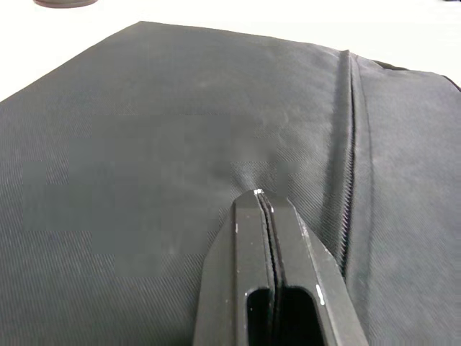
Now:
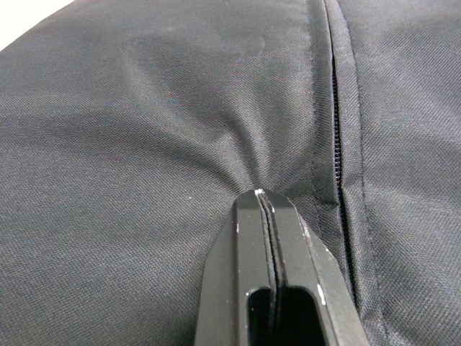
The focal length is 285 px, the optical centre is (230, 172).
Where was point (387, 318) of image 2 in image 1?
out of view
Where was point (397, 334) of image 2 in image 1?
out of view
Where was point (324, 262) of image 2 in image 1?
on the gripper
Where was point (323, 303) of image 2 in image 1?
on the gripper
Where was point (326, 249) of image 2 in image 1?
on the gripper
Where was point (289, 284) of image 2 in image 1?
on the gripper
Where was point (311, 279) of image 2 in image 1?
on the gripper
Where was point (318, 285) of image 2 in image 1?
on the gripper
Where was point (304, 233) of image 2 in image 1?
on the gripper
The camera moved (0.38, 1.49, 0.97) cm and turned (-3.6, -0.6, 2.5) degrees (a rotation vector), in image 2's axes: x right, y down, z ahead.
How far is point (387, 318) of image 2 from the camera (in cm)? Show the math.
In image 1: out of view, so can't triangulate
Depth ≈ 7.5 cm
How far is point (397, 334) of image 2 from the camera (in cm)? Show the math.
In image 1: out of view, so can't triangulate
Depth ≈ 7.3 cm
